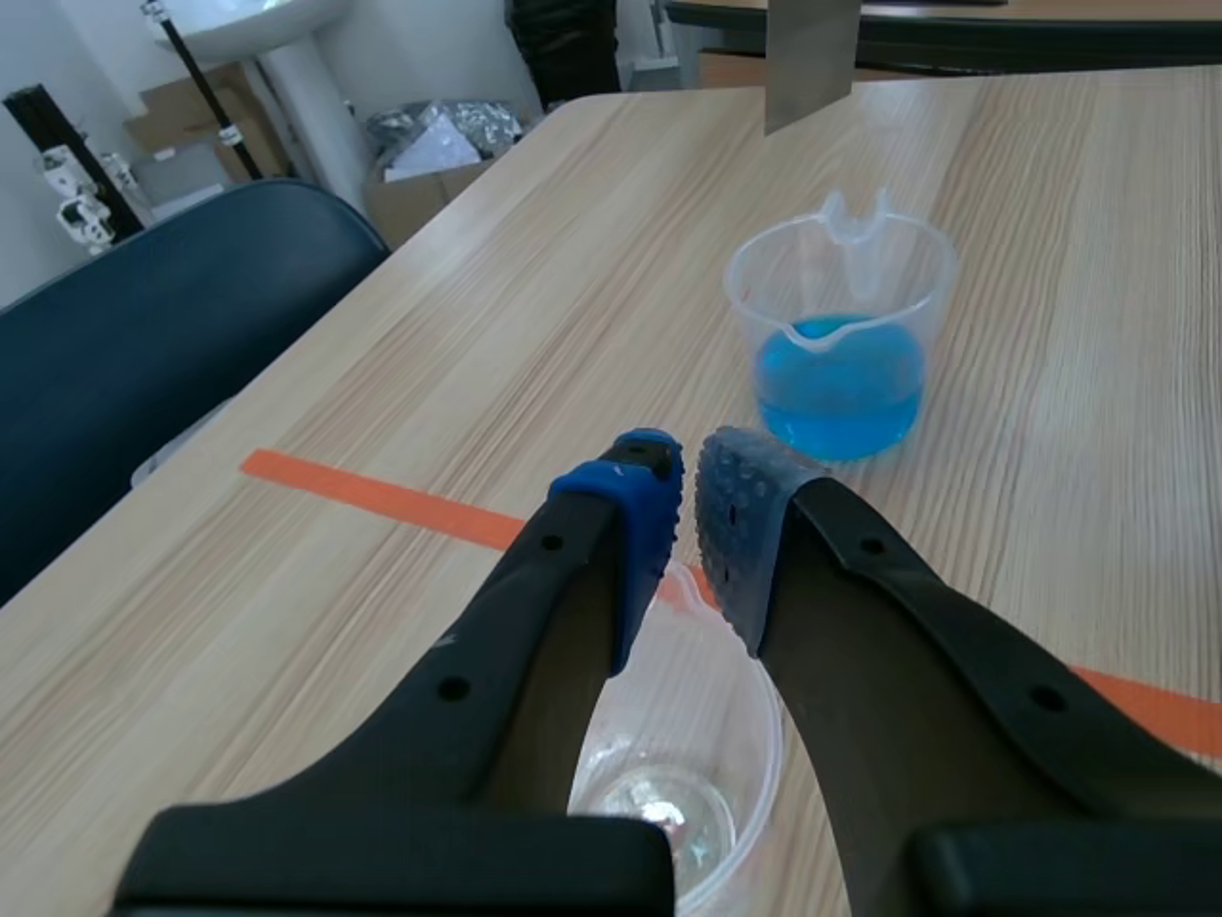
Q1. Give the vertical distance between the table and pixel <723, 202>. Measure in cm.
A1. 0.0

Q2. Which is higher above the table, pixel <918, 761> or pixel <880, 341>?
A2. pixel <918, 761>

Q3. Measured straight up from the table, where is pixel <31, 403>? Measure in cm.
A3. 3.2

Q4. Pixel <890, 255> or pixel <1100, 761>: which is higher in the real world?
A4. pixel <1100, 761>

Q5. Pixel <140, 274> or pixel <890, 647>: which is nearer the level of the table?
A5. pixel <140, 274>

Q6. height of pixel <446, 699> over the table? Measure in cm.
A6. 20.7

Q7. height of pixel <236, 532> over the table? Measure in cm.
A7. 0.0

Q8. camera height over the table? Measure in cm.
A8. 26.4

